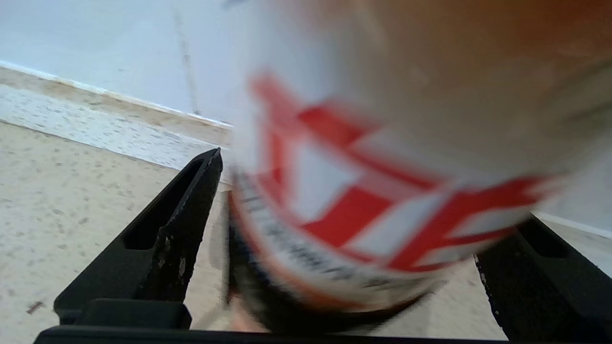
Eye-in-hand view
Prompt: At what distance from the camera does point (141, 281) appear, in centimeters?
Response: 6.7 centimeters

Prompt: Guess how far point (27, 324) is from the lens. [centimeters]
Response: 14.6 centimeters

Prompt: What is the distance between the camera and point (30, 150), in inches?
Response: 7.6 inches

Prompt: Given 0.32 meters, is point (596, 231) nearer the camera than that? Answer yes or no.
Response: Yes

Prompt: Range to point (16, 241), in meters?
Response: 0.164 meters

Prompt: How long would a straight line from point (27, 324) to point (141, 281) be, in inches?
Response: 5.2 inches

